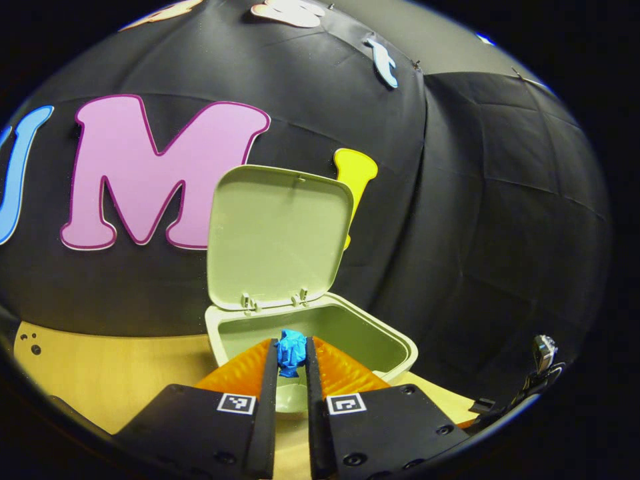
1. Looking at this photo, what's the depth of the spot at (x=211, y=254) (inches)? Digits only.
7.8
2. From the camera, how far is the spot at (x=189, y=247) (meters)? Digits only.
0.322
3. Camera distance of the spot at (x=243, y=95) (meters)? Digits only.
0.280
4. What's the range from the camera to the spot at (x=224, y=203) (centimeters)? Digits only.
18.9
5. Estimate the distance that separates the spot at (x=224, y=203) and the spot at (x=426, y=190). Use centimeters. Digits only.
51.6
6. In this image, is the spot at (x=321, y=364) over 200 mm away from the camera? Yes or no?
no
